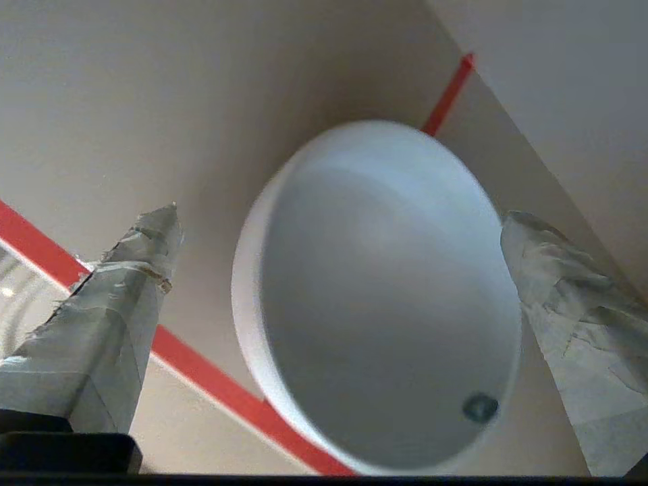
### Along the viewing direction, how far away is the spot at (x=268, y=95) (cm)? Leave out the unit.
20.0

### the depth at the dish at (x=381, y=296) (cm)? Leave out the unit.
17.9

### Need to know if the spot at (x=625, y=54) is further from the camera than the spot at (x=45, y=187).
Yes.

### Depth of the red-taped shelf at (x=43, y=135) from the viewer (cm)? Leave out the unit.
14.5

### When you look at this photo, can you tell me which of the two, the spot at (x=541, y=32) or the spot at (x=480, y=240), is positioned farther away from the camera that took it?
spot at (x=541, y=32)

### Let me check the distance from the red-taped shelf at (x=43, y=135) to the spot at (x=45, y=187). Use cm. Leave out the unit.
1.8

